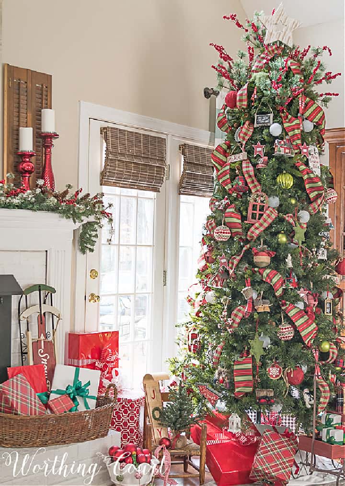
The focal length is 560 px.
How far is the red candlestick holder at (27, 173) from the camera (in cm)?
305.1
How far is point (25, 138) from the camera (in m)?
3.057
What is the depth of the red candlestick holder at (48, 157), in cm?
316.8
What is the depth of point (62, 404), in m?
2.799
